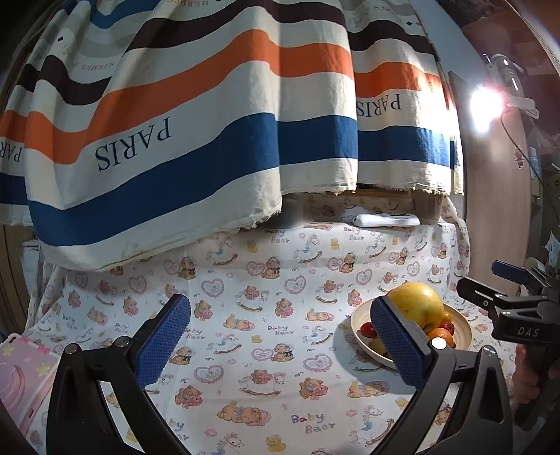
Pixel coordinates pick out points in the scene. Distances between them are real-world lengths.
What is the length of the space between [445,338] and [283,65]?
0.417 metres

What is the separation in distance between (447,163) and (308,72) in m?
0.298

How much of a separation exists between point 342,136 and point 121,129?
1.015ft

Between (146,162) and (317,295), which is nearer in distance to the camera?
(146,162)

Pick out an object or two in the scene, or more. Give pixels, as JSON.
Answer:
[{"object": "pink case", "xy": [24, 378]}]

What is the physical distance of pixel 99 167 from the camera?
208mm

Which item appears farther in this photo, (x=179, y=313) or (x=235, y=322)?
(x=235, y=322)

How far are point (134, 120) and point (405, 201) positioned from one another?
1.984 feet

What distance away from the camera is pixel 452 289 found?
1.311 feet

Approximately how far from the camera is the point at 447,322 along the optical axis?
223mm

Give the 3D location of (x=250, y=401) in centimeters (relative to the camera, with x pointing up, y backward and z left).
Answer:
(-16.9, -16.7, 2.9)

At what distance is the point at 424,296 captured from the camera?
7.96 inches

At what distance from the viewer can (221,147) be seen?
0.708 ft

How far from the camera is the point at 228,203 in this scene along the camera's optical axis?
21.3 cm

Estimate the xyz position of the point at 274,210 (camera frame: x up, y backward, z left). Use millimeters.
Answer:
(24, -225, 4)

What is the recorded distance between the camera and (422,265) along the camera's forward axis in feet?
1.275

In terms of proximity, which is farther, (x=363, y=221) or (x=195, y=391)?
(x=363, y=221)

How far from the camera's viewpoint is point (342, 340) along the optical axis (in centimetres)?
26.7
